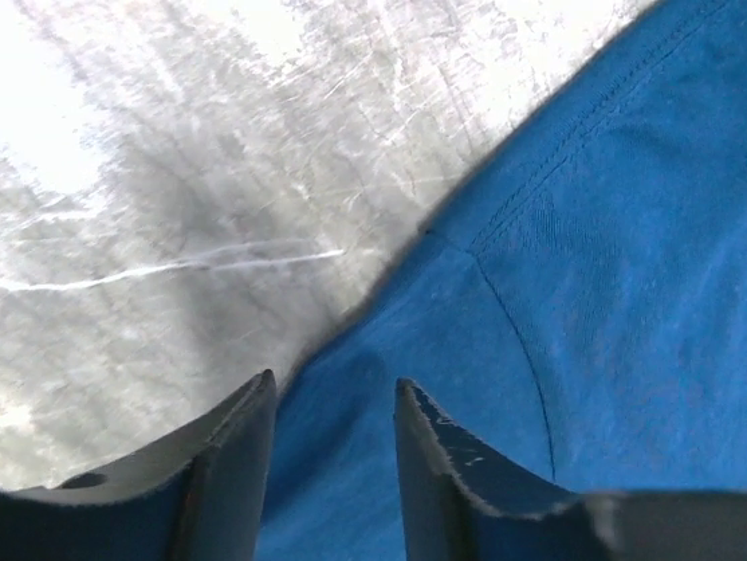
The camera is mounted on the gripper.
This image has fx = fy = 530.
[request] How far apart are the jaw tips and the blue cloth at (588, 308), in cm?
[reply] 9.4 cm.
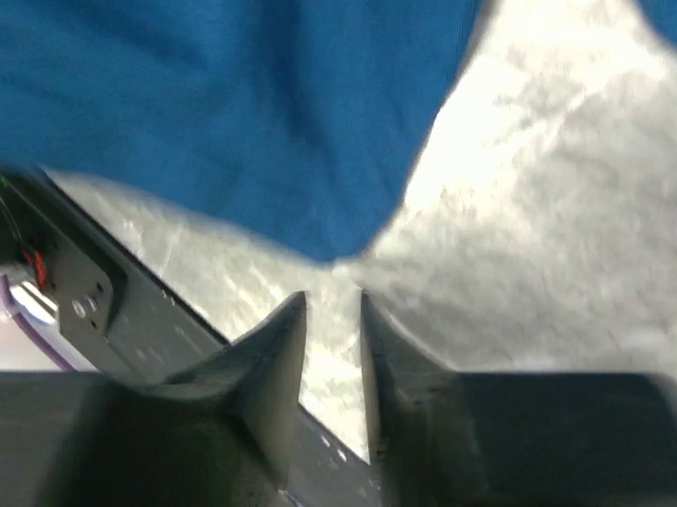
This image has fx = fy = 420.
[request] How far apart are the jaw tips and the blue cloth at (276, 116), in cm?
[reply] 6.7 cm.
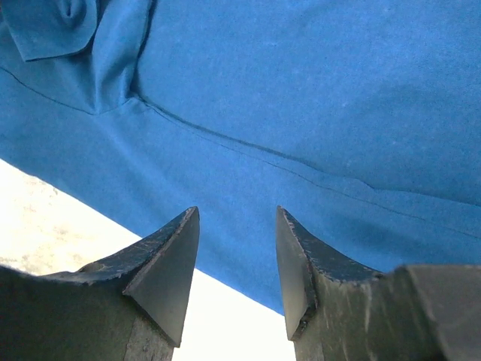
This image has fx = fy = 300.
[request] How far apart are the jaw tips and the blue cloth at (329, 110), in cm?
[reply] 11.2 cm.
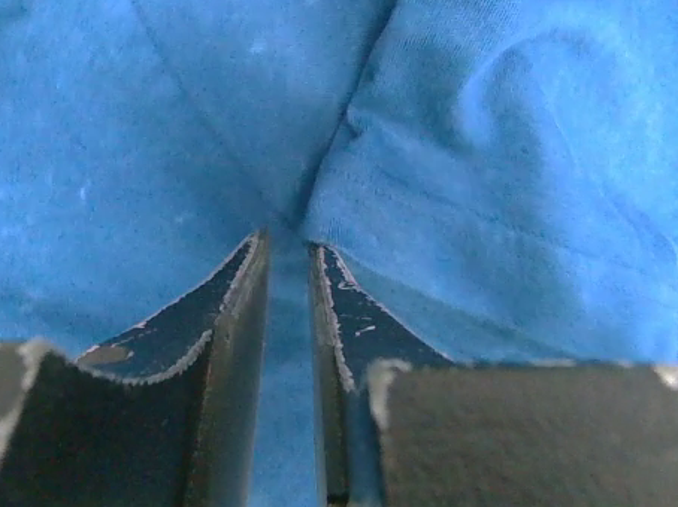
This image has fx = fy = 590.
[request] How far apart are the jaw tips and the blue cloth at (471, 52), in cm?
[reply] 6.6 cm.
